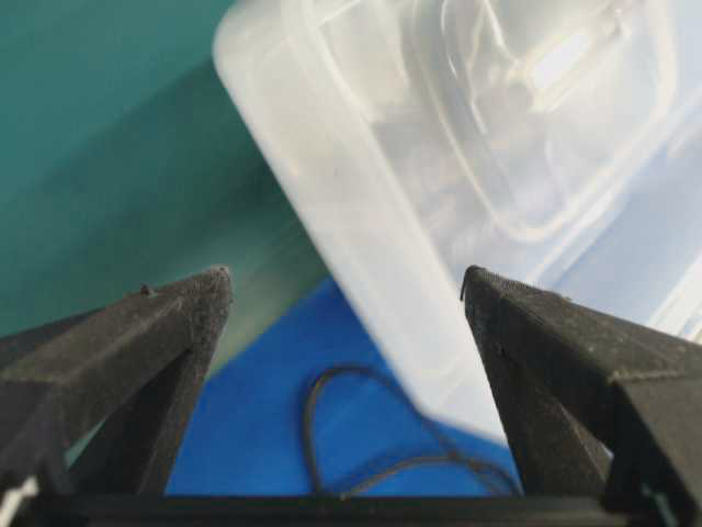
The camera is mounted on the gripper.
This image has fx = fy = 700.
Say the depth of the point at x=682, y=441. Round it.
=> about 9 cm
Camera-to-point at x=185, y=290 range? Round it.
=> about 14 cm
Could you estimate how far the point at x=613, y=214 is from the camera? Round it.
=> about 37 cm
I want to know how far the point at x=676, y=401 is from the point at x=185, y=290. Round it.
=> about 9 cm
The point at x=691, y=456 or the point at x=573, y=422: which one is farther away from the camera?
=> the point at x=573, y=422
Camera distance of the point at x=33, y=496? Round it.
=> about 9 cm
